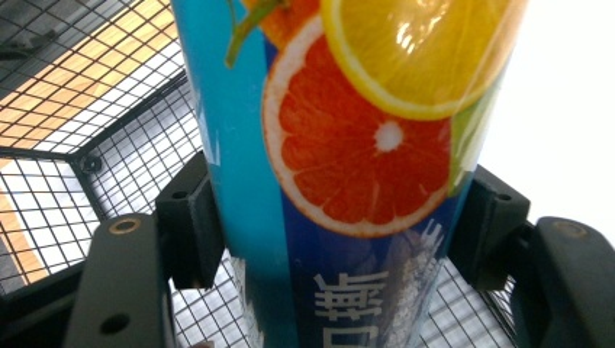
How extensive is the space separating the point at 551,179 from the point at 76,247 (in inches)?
12.95

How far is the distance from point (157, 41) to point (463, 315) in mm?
283

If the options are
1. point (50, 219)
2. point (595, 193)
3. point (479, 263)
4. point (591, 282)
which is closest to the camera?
point (591, 282)

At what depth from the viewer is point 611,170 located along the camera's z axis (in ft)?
0.644

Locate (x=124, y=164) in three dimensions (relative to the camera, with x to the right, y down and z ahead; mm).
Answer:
(-135, -7, 231)

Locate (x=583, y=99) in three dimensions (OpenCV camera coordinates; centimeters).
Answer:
(17.5, -4.8, 19.8)

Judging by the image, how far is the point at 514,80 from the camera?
0.666 feet

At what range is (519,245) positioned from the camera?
0.245 ft

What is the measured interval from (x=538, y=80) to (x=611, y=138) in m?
0.057

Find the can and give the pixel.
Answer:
[347,145]

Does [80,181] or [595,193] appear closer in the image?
[595,193]

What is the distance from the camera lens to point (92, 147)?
23.1cm

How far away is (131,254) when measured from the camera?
64mm

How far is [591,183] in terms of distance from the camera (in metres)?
0.197

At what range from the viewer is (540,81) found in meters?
0.201

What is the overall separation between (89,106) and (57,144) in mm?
35

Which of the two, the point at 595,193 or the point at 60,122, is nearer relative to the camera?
the point at 595,193

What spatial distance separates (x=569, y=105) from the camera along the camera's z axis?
0.199 metres

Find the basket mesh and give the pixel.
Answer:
(65,109)
